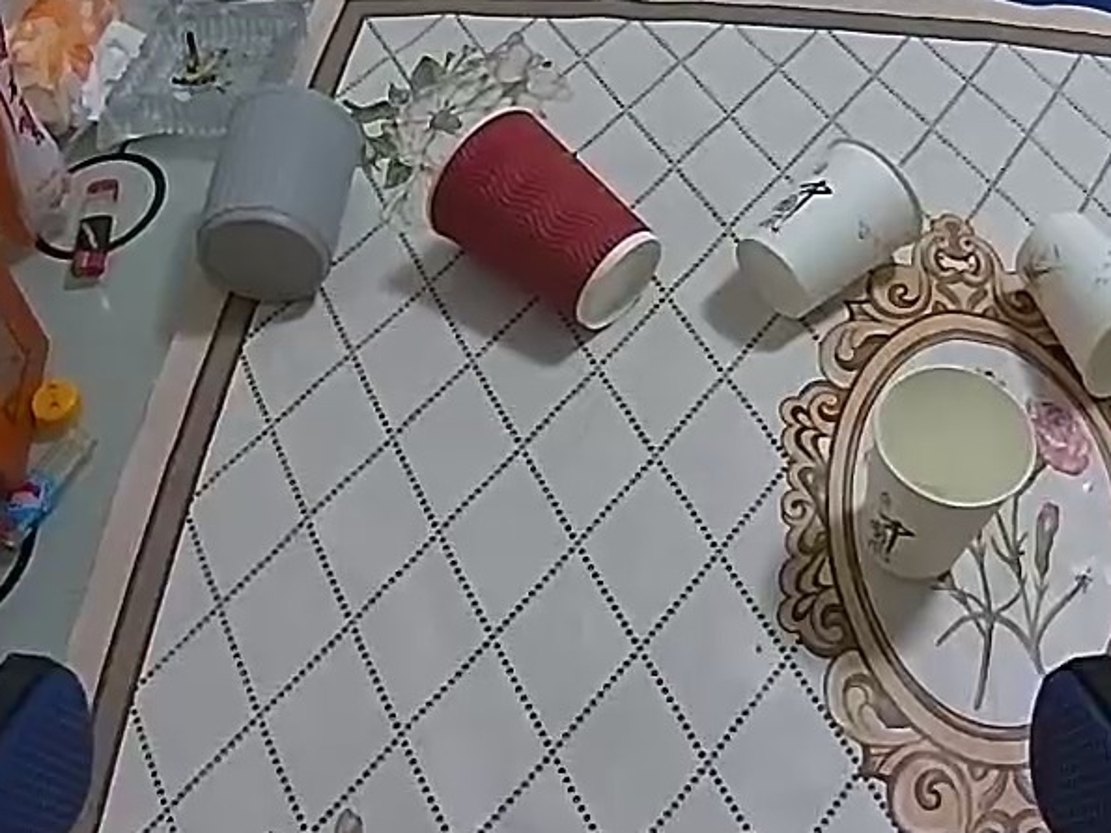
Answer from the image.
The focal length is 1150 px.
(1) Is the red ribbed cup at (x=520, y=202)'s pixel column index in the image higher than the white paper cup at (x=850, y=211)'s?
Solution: no
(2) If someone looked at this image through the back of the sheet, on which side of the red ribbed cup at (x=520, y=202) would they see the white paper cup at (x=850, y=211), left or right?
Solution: left
